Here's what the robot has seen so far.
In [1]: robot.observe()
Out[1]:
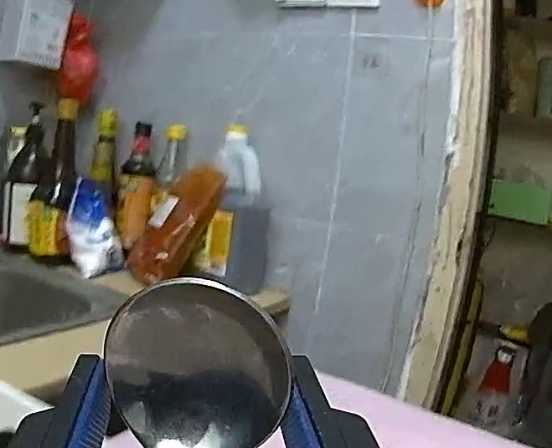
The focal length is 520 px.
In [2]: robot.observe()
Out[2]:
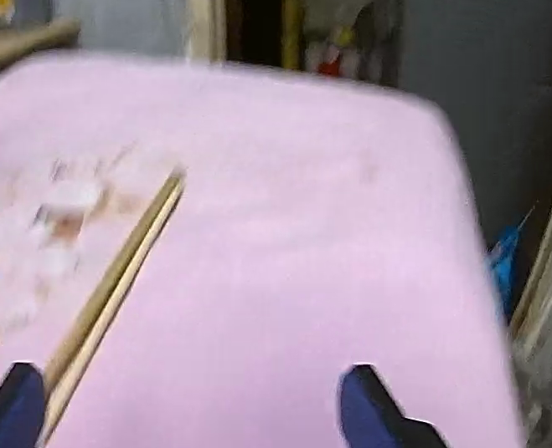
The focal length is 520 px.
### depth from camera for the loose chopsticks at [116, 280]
24.0 centimeters.

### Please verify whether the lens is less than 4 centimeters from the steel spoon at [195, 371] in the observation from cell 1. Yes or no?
No.

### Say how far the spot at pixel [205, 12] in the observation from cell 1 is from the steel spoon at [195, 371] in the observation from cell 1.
86.6 centimeters.

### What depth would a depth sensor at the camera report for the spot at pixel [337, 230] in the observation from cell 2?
27.9 centimeters.

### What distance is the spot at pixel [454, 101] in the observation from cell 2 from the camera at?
116.2 centimeters.

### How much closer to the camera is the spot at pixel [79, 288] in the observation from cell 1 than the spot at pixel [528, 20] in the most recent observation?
36.4 centimeters.

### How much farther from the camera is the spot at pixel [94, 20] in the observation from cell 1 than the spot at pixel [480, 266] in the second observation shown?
72.3 centimeters.

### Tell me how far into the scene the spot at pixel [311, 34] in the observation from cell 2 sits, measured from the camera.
200.7 centimeters.

